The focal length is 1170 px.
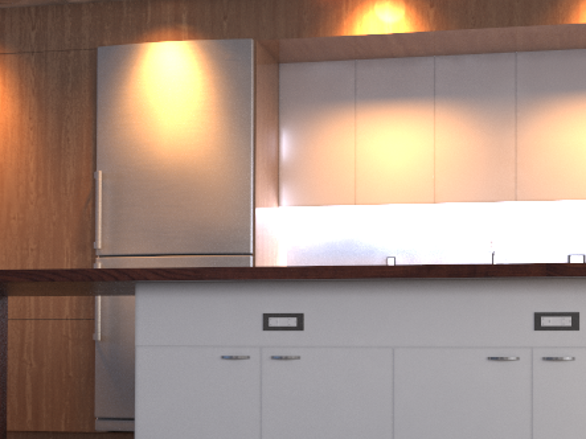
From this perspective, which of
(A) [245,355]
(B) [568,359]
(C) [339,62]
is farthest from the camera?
(C) [339,62]

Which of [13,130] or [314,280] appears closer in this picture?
[314,280]

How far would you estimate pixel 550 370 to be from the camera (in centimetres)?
427

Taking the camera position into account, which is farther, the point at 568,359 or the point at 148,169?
the point at 148,169

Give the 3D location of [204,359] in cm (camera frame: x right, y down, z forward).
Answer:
(-35, 55, 457)

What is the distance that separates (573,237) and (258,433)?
330 cm

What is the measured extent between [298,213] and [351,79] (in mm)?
907

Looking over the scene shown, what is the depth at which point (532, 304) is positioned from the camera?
4.31 meters

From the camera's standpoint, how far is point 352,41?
6.91 metres

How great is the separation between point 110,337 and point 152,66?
1600 mm

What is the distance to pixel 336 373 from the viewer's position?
445 cm

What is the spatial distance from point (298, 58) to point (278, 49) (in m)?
0.24

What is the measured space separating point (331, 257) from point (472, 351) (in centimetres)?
316

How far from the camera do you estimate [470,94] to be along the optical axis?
714 centimetres

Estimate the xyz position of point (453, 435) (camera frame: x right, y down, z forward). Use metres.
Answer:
(0.60, 0.81, 4.32)

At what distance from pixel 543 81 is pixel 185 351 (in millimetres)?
3384

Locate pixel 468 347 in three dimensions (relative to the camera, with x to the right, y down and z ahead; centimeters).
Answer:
(66, 48, 435)

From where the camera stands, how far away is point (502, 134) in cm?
706

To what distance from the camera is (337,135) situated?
23.9ft

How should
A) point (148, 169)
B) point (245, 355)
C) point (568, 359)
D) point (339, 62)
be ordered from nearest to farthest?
point (568, 359) < point (245, 355) < point (148, 169) < point (339, 62)

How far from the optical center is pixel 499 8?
660 cm

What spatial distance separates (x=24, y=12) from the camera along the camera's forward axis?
725 cm

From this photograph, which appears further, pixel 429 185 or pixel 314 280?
pixel 429 185
